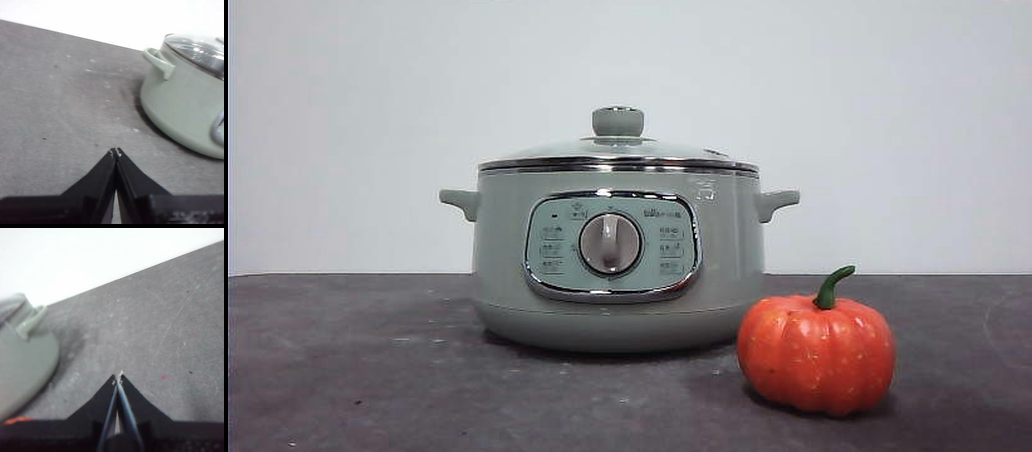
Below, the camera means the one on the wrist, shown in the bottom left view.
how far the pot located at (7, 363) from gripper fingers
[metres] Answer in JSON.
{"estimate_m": 0.240}
